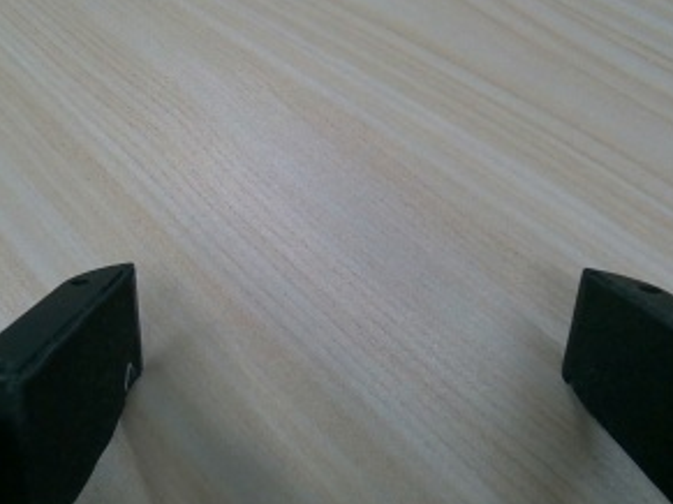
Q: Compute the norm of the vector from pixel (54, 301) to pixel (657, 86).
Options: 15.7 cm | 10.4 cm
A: 15.7 cm
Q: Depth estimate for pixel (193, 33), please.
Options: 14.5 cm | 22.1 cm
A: 14.5 cm
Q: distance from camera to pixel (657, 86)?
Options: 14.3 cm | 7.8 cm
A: 14.3 cm
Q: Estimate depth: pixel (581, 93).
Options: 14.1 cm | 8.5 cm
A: 14.1 cm
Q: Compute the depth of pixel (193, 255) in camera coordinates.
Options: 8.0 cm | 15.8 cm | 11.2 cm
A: 11.2 cm
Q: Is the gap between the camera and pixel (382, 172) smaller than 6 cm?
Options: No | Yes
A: No
